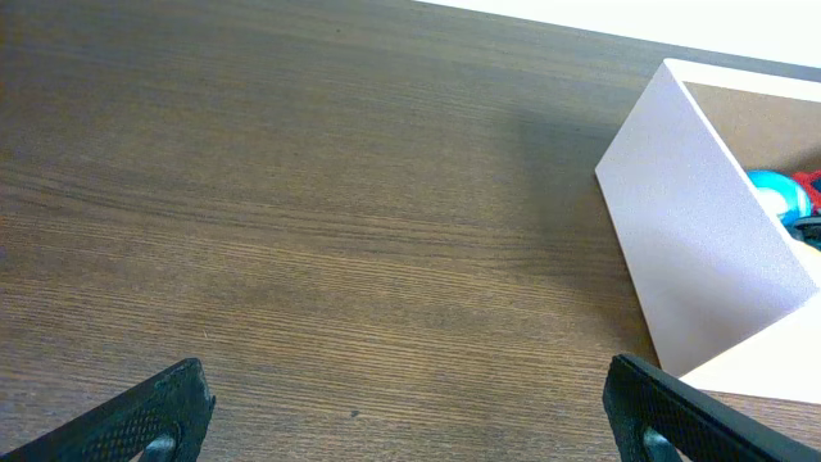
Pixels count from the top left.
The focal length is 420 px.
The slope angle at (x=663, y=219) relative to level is 88 degrees.
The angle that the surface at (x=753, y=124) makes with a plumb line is 4 degrees.
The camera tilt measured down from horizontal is 49 degrees.
